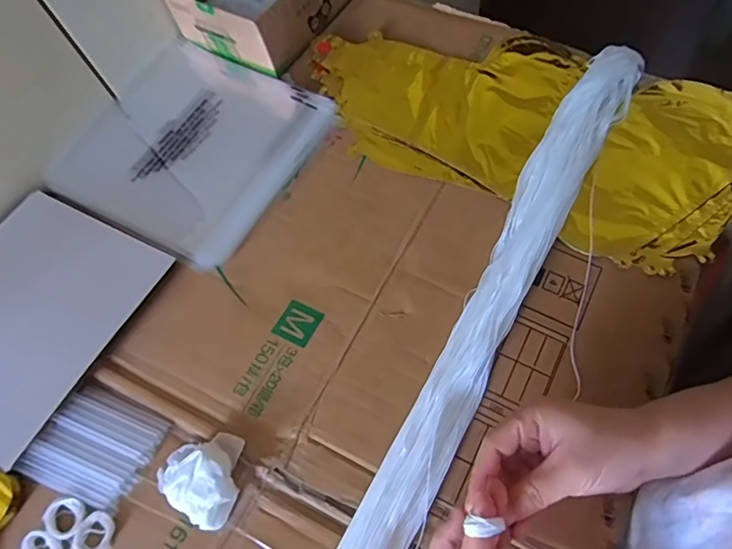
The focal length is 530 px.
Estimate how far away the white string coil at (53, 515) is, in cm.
37.7
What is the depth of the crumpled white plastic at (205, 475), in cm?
38.0
